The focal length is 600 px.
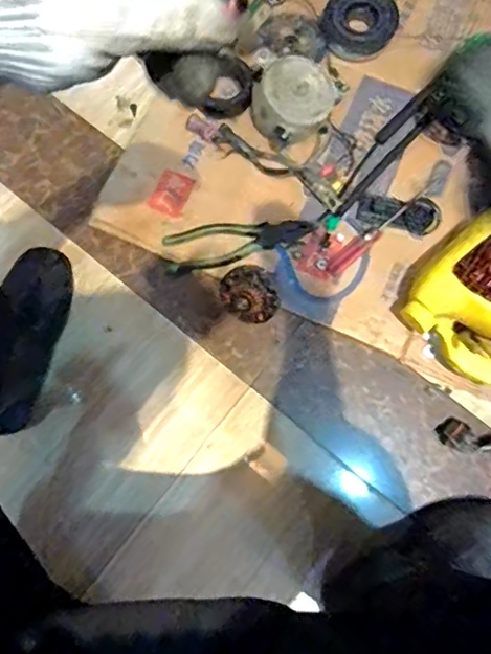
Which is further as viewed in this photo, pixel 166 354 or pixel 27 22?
pixel 166 354

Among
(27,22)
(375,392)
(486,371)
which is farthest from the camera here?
(375,392)

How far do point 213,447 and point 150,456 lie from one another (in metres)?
0.082

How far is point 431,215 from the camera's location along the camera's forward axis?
0.811 meters

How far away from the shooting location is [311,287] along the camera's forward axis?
79.9 centimetres

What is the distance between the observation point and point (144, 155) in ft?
2.710

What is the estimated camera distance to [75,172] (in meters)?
0.843

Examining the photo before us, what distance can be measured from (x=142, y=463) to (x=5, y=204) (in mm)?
411

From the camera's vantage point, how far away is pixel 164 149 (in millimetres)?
829

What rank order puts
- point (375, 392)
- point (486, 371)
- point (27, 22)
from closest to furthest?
point (27, 22) → point (486, 371) → point (375, 392)

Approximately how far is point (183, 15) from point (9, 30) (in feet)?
0.248

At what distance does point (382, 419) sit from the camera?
0.796 metres

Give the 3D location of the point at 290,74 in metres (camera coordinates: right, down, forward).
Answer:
(0.060, -0.337, 0.786)

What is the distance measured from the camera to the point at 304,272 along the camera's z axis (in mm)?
804

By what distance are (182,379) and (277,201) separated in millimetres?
274

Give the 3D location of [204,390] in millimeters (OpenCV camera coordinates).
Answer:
(-54, 83, 795)

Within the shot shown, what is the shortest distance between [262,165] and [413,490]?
0.467 metres

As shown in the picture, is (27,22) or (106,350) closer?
(27,22)

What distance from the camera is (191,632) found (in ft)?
1.400

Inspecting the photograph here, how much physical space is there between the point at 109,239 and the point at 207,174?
16.4 centimetres

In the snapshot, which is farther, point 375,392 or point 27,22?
point 375,392

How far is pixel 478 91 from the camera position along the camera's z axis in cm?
21.9

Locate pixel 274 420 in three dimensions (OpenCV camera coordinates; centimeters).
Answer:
(3.7, 11.9, 79.1)
